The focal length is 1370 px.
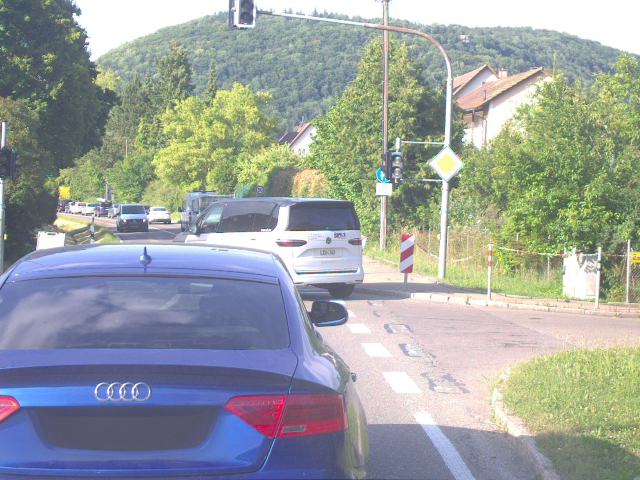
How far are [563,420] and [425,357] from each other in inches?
221

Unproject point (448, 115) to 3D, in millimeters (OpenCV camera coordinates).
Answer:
(5120, -4953, 54727)

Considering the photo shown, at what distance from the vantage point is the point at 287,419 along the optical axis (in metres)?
4.74

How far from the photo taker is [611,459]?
27.2ft

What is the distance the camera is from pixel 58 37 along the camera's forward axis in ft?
233

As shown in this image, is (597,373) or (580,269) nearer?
(597,373)

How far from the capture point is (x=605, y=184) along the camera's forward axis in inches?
1083

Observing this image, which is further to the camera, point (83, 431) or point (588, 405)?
point (588, 405)

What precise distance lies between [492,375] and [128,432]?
932 centimetres

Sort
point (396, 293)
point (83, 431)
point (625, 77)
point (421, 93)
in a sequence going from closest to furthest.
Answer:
point (83, 431)
point (396, 293)
point (625, 77)
point (421, 93)

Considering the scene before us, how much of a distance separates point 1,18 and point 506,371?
58.4m

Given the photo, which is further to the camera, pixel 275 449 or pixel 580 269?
pixel 580 269

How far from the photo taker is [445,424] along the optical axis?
1025 cm

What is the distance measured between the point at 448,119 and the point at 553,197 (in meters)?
26.6

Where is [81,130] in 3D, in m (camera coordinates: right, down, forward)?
(-13.06, -5.98, 75.04)

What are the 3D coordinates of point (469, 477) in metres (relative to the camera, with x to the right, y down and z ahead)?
(0.89, 1.41, 8.20)

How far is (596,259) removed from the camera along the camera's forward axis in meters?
27.9

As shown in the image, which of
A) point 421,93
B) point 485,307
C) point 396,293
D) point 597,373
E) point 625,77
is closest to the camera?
point 597,373

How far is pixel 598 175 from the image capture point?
27.8 m

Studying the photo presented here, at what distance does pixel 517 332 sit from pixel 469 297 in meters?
6.25

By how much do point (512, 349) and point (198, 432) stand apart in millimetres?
12448

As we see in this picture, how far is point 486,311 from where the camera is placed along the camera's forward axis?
24.0 meters

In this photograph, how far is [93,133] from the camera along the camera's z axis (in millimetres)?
74901
